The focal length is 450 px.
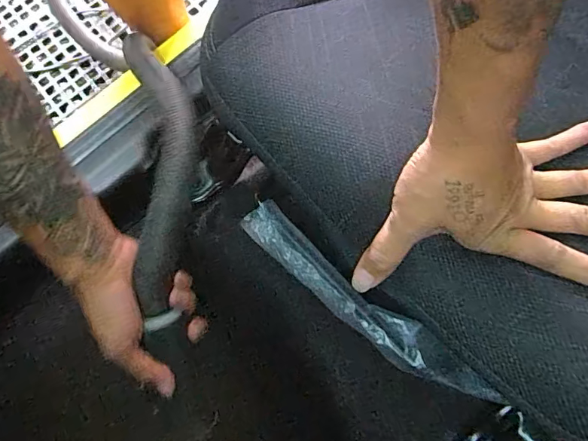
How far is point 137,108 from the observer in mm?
577

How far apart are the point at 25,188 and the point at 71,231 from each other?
0.052 m

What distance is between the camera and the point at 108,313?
1.259 feet

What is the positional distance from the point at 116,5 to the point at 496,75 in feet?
1.924

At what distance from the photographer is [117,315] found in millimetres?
387

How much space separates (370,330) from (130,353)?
20.5 centimetres

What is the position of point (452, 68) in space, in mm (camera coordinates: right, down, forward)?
(83, -79, 237)

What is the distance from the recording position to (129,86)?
2.139 feet

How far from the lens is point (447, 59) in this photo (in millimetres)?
237

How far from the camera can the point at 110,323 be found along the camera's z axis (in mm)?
383

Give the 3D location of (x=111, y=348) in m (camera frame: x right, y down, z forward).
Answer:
(-0.155, 0.108, 0.383)

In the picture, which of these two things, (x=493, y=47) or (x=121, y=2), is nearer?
(x=493, y=47)

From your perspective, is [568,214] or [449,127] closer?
[449,127]

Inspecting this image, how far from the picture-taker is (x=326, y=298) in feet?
1.313

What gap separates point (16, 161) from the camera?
299 millimetres

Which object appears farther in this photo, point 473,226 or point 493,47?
point 473,226

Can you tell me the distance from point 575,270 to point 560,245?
0.017 metres

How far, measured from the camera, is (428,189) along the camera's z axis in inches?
11.23

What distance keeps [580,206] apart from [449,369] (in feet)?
0.510

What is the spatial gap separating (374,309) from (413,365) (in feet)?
0.172

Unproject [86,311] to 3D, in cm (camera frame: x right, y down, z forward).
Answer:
(-17.5, 7.7, 38.1)

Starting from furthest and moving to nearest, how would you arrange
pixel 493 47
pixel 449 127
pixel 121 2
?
pixel 121 2
pixel 449 127
pixel 493 47

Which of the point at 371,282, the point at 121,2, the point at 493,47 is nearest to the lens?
the point at 493,47
